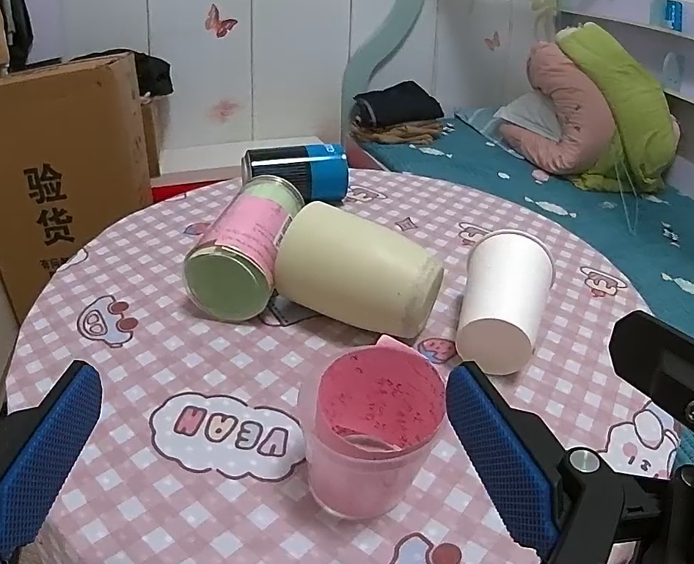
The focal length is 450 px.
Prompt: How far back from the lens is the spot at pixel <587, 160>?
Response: 135.6 centimeters

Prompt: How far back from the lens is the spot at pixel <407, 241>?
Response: 30.9 centimeters

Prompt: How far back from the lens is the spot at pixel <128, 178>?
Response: 98.3 centimeters

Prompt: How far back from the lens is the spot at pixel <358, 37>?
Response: 162.1 centimeters

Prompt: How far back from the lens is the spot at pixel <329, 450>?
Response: 17.4 centimeters

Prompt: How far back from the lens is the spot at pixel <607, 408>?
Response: 26.9 centimeters

